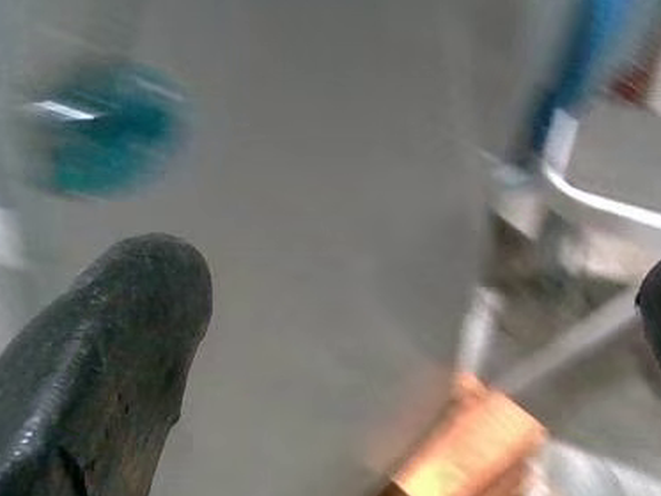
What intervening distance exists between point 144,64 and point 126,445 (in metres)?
0.259

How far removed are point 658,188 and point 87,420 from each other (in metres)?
0.969

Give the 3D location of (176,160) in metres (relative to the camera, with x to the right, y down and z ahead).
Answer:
(-0.073, -0.042, 0.344)

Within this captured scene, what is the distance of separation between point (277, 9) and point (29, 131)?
0.428 feet

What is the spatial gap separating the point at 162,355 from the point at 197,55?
263 millimetres

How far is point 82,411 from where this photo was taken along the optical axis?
0.065 metres

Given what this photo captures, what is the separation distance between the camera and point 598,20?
0.991m

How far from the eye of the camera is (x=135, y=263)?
88 millimetres

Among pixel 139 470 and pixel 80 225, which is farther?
pixel 80 225

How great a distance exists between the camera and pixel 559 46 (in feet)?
3.319

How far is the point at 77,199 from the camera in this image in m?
0.315

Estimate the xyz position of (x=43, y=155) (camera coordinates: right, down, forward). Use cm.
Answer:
(-11.7, -3.8, 29.6)

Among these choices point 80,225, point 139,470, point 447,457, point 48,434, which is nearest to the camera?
point 48,434

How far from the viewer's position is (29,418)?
6.1 cm

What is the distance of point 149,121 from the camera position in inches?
12.71

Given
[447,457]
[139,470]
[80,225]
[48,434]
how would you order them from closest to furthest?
[48,434] → [139,470] → [80,225] → [447,457]

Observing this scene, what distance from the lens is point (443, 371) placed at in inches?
30.09

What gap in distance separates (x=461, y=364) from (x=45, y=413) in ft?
2.489

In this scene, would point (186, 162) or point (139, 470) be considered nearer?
point (139, 470)

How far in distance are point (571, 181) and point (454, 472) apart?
0.399 meters

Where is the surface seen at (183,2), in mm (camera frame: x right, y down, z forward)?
(-63, -105, 307)

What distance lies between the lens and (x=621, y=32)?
105.2cm
